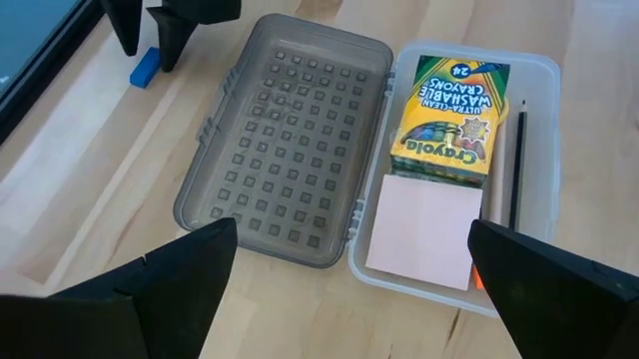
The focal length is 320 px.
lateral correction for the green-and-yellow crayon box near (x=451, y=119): Right 4 inches
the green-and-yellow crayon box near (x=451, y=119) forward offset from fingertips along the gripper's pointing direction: 6 inches
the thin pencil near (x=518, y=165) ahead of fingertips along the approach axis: 6 inches
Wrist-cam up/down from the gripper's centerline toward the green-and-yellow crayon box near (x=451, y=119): Up
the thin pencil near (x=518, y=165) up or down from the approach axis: Down
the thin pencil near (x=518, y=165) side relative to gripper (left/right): Right
